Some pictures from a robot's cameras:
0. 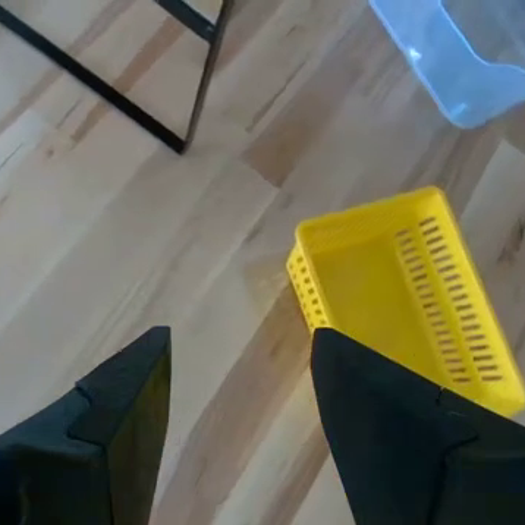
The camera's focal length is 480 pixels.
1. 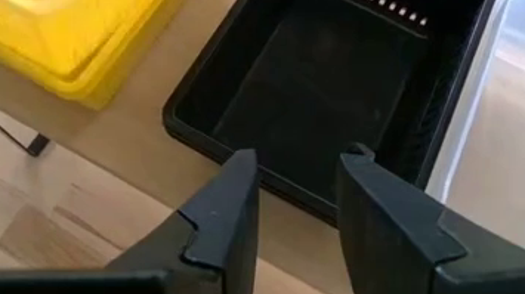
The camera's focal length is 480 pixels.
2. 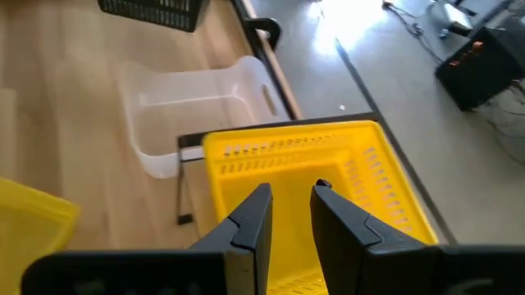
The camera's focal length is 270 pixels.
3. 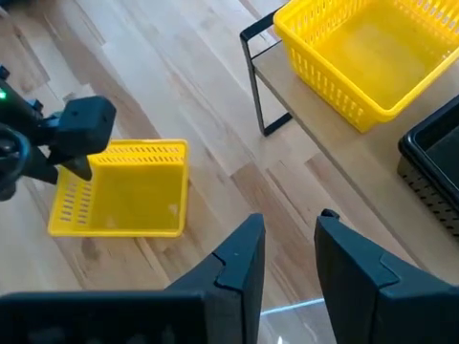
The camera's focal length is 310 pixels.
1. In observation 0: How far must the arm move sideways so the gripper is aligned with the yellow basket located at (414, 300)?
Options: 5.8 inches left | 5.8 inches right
5.8 inches right
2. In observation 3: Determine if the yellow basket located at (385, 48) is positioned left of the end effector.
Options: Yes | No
No
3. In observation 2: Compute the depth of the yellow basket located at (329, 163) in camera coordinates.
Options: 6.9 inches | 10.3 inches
10.3 inches
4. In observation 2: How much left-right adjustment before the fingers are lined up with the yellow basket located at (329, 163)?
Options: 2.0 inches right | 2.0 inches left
2.0 inches right
